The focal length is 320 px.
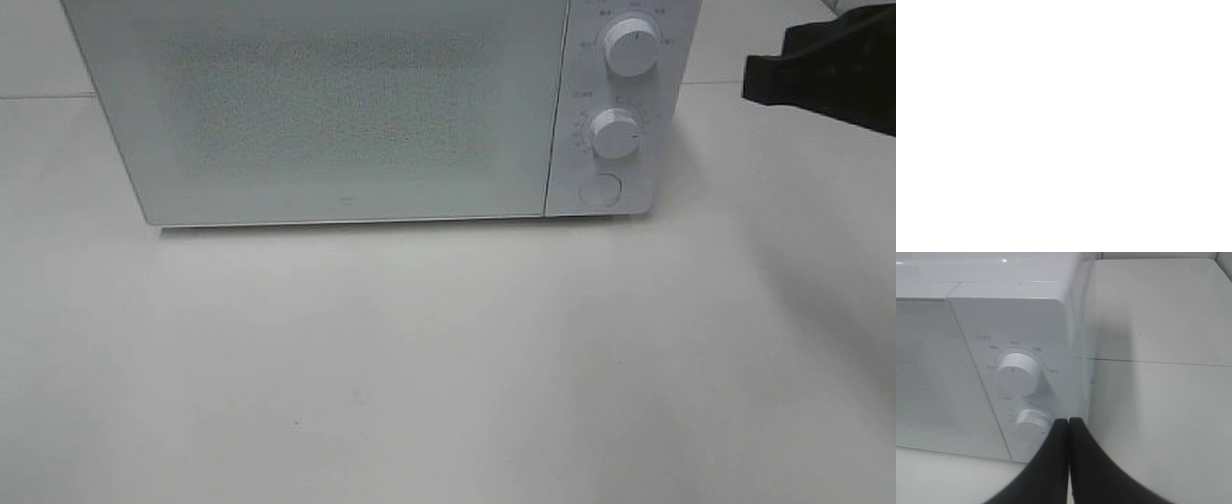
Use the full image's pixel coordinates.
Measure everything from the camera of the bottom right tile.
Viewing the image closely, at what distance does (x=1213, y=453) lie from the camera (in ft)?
0.979

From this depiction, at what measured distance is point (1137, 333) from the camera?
18.35 inches

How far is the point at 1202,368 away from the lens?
0.392m

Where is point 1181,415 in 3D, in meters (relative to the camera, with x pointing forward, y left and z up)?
(0.334, -0.121, -0.040)

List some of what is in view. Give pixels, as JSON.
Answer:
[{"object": "microwave", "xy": [1019, 322]}, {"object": "knob panel", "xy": [1019, 372]}]

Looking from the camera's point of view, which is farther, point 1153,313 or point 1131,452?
point 1153,313

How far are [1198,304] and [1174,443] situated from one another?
305 mm

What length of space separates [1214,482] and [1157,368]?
0.155m

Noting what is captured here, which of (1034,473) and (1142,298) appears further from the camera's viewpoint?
(1142,298)

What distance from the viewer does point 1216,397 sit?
35.3 centimetres

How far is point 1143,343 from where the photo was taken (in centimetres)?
44.8

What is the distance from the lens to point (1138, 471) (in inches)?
11.32

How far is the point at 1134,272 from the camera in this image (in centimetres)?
61.4

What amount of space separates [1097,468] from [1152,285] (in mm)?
547

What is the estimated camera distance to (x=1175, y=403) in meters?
0.347

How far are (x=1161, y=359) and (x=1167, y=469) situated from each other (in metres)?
0.174

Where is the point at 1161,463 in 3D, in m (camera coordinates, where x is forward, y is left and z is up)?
(0.293, -0.087, -0.078)

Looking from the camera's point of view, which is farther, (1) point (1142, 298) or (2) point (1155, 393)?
(1) point (1142, 298)
